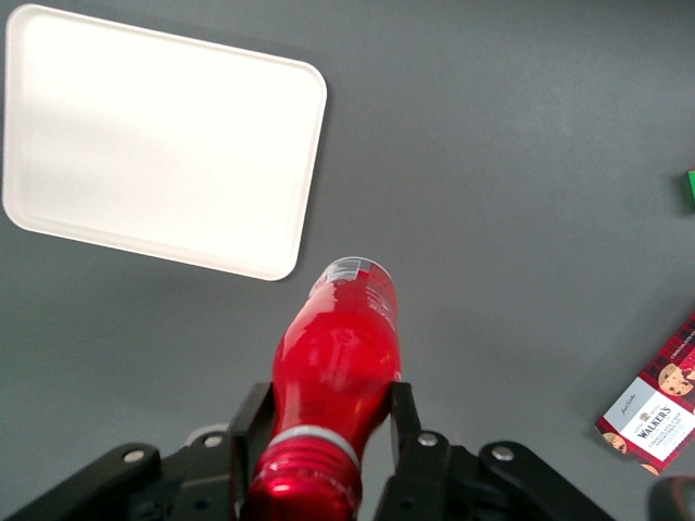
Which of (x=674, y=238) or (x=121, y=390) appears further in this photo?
(x=121, y=390)

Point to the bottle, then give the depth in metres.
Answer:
(338, 370), 0.136 metres

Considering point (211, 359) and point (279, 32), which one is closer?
point (279, 32)

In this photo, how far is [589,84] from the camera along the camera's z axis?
1.623 feet

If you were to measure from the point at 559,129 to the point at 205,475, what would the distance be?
1.782 feet

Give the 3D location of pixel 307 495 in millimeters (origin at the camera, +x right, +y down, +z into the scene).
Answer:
(-10, 55, 97)

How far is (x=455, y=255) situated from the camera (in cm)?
53.8

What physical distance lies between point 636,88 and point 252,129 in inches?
18.28

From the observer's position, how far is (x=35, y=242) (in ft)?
1.78

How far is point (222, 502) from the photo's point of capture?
0.266 feet

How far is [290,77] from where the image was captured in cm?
49.7

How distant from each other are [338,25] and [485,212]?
286mm

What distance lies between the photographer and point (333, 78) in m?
0.50

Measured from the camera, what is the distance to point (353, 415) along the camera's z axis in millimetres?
125

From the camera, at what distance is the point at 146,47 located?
19.42 inches

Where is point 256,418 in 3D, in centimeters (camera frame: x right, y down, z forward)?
(-2.9, 4.8, 12.7)

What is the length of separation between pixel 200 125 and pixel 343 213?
206 mm
